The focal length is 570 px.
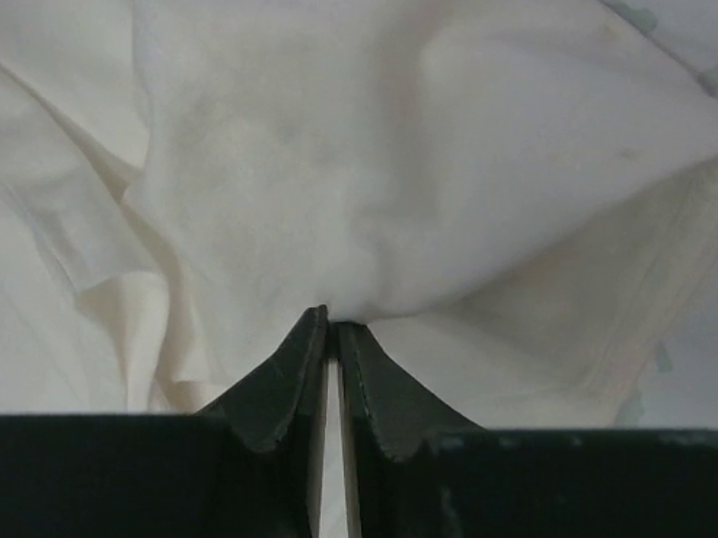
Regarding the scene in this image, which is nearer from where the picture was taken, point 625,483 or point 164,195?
point 625,483

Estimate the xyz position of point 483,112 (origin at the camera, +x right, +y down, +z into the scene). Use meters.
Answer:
(0.026, -0.032, 0.118)

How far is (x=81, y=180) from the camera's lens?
166 millimetres

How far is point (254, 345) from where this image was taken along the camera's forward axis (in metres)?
0.172

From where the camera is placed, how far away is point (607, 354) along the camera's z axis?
0.484 ft

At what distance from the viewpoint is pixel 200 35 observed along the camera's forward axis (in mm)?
123

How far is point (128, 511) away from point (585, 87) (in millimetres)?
107

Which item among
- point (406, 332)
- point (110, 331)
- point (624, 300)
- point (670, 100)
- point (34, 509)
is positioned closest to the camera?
point (34, 509)

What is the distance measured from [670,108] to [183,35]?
0.101 metres

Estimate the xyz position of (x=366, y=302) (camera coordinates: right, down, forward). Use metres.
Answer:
(0.002, 0.008, 0.146)

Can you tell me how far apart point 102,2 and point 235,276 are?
3.09 inches

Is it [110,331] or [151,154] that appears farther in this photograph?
[110,331]

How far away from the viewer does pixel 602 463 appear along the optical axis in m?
0.034

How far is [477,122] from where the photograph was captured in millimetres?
119

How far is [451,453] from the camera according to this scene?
0.035 meters

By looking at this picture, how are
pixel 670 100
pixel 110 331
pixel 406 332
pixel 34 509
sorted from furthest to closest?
pixel 110 331, pixel 406 332, pixel 670 100, pixel 34 509

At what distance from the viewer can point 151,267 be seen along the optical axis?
16.6cm

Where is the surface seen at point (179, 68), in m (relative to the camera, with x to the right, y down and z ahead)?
(-0.041, -0.045, 0.126)

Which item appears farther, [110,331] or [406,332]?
[110,331]

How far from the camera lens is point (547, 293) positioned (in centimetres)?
14.4

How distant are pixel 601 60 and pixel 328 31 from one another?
2.11 inches

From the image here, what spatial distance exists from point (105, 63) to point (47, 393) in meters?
0.185

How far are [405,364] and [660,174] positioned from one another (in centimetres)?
8.5
